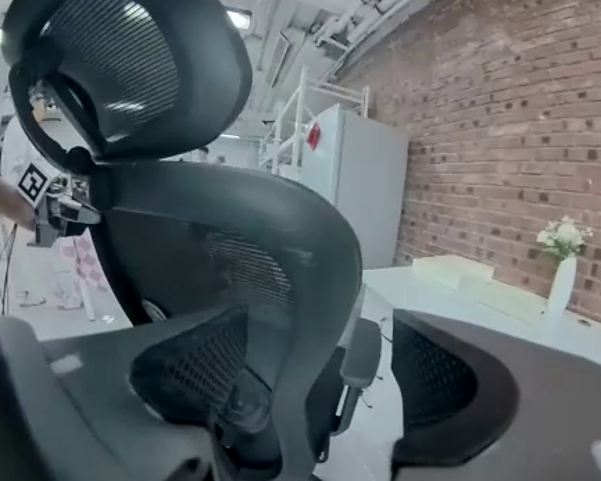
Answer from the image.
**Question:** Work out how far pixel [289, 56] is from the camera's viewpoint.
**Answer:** 2.00 metres

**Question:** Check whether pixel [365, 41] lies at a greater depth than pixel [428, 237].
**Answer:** Yes

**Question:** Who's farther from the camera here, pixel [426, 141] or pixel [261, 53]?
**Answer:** Pixel [261, 53]

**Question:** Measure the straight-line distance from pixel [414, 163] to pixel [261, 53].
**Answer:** 2.83 metres

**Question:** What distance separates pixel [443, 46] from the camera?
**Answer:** 0.82 metres

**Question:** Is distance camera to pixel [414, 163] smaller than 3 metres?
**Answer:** Yes

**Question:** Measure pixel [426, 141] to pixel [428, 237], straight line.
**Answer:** 0.61 metres

